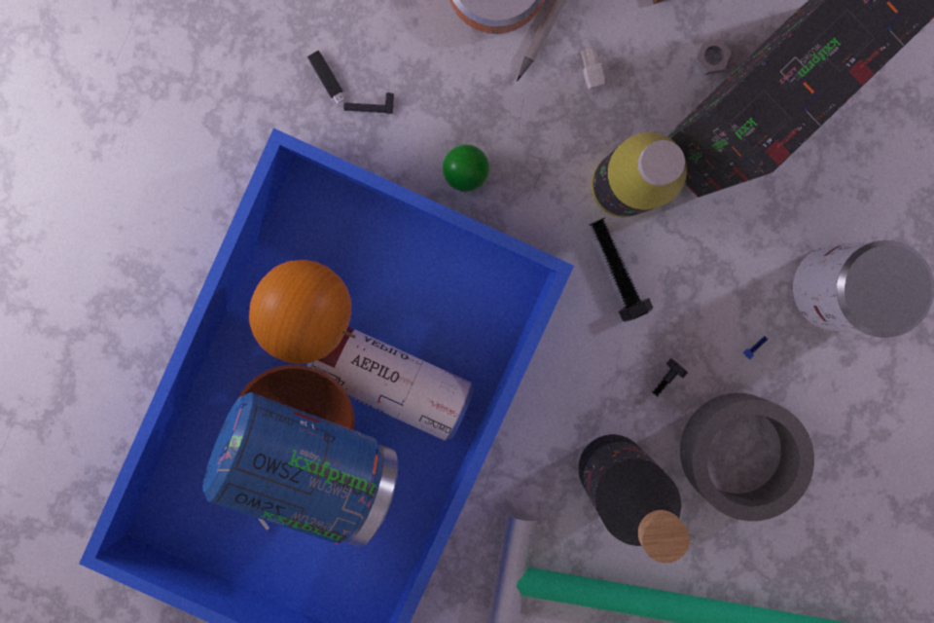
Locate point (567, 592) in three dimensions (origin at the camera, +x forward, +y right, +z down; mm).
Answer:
(835, 86, 238)

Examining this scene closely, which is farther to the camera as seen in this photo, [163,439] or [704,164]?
[163,439]

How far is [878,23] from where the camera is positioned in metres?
0.636

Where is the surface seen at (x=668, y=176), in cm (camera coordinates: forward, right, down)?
(67.6, 13.9, -9.3)

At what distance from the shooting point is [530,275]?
0.848 m

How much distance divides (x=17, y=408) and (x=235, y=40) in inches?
14.58

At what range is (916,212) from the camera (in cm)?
84.9

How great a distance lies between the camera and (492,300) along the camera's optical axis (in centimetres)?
84.8

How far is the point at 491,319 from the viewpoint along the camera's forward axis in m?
0.849

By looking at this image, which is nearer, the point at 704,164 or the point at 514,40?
the point at 704,164

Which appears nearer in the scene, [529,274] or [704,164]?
[704,164]

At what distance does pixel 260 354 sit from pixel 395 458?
173mm

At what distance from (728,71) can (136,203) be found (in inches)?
20.53

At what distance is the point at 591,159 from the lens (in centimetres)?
84.7

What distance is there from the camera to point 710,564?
0.860 meters

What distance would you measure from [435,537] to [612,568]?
0.176 metres

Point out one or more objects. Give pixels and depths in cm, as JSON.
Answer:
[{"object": "can", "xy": [398, 384], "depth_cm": 79.8}]

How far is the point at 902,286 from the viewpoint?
2.431 feet
